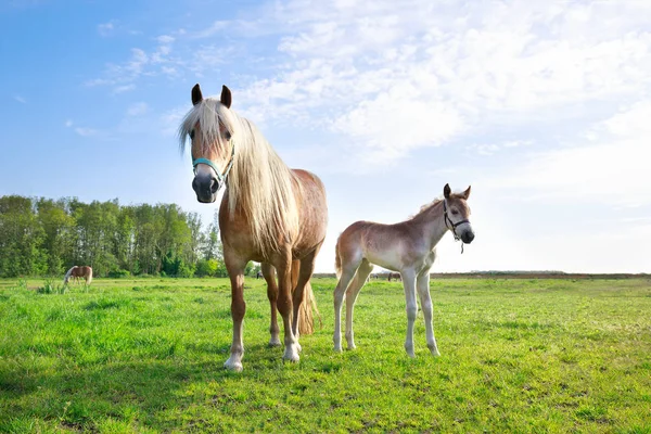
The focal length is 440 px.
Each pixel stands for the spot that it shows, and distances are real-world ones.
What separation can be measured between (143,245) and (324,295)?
54.7 meters

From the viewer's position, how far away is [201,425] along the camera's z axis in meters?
4.62

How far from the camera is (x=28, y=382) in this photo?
5.71 metres

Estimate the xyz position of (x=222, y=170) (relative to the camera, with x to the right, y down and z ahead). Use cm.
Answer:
(-131, -59, 570)

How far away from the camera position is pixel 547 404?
17.7ft

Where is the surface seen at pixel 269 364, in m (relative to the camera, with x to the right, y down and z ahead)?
(-0.84, 2.21, 6.67)

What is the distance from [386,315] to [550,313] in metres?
5.79

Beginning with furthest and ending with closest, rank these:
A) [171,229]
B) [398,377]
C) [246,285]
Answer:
1. [171,229]
2. [246,285]
3. [398,377]

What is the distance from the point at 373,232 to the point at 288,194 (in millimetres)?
1894

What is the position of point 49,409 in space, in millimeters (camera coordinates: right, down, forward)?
(-3040, 2120, 4895)

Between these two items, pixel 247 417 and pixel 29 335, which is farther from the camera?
pixel 29 335

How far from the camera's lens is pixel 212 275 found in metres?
71.2

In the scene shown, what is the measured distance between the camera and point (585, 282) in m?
37.2

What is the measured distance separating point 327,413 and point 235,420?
3.26 feet

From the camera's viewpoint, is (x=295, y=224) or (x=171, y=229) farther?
(x=171, y=229)

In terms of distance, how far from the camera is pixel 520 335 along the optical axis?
397 inches

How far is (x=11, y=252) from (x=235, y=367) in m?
61.8

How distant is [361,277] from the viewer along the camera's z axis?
333 inches

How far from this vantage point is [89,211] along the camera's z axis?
67.6m

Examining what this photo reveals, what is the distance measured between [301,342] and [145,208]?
7168cm

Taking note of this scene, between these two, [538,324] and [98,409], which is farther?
[538,324]

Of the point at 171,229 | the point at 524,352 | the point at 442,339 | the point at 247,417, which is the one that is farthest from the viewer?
the point at 171,229

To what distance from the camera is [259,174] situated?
635 centimetres
